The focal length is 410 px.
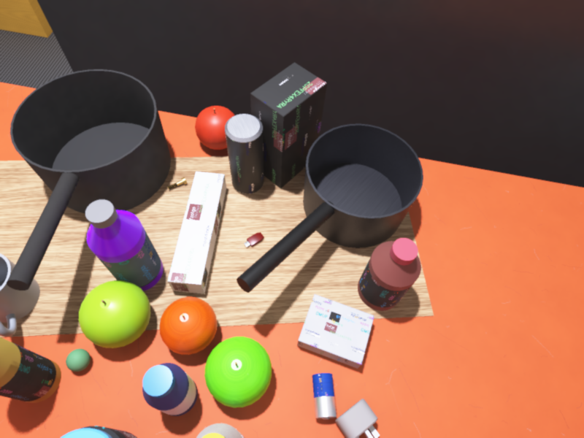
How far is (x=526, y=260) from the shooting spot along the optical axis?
0.63 m

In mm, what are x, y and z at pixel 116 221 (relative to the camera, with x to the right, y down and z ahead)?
(-200, 3, 466)

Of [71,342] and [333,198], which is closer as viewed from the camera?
[71,342]

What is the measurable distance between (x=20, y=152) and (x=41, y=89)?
12.4 cm

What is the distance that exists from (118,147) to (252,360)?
0.45m

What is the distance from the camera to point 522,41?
29.36 inches

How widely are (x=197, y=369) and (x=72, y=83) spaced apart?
1.570ft

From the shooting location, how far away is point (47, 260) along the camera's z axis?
596 mm

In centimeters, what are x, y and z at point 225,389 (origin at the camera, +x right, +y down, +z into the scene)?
(-7.5, 19.1, 45.9)

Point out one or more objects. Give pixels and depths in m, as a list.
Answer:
- battery [323,396]: 0.498 m
- bottle [123,244]: 0.477 m
- can [245,152]: 0.577 m
- box [336,331]: 0.535 m

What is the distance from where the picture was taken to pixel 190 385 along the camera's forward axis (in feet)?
1.54

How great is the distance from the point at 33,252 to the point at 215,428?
0.905 feet

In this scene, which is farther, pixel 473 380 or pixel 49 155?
pixel 49 155

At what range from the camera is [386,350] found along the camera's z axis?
0.56 m

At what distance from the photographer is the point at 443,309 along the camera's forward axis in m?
0.59

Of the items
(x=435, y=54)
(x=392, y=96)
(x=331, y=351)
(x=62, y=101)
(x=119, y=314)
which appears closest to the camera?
(x=119, y=314)

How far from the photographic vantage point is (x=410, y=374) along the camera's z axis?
21.26 inches

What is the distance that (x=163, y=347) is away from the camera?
1.782 ft
